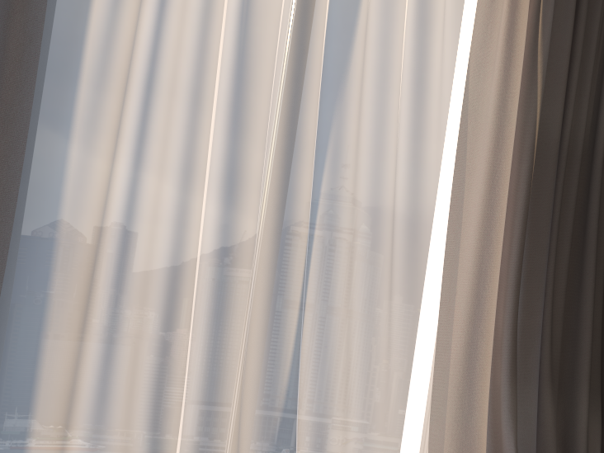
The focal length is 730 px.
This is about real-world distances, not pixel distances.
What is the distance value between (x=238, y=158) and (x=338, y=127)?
15.3 inches

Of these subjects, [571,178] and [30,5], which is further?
[571,178]

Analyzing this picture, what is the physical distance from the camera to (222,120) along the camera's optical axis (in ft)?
7.97

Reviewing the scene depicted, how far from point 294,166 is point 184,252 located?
1.52 ft

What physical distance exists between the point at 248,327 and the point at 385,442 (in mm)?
711

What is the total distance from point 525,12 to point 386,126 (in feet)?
2.53

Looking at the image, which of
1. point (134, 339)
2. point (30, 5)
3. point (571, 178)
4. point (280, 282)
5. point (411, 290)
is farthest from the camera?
point (571, 178)

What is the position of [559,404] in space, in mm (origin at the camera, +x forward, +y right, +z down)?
(2928, 1081, 753)

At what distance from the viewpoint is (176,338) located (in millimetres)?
2292

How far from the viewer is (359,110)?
2560 mm

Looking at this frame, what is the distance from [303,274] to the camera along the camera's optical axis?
2462 millimetres

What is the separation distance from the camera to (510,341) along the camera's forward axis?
8.88ft

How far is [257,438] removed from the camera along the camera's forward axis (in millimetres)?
2507

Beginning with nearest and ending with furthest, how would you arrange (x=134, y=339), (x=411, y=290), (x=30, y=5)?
(x=30, y=5) → (x=134, y=339) → (x=411, y=290)

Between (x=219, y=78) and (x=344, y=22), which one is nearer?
(x=219, y=78)

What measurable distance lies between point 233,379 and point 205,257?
40 centimetres

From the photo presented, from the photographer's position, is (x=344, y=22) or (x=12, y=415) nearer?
(x=12, y=415)

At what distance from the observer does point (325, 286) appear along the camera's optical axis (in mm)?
2560

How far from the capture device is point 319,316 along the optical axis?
2.57m

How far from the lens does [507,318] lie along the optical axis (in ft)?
8.92

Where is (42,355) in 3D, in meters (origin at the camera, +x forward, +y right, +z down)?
(2.17, -0.72, 0.36)

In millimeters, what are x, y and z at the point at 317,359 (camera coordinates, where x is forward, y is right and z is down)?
(2576, 55, 470)

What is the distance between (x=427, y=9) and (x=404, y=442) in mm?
1633
